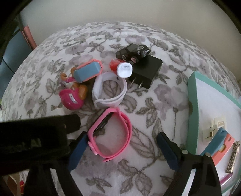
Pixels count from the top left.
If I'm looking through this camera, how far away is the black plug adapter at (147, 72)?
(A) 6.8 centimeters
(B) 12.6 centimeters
B

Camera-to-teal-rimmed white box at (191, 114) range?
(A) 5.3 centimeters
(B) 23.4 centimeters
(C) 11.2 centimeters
C

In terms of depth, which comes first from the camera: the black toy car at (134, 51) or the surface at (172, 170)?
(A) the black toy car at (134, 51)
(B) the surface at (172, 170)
B

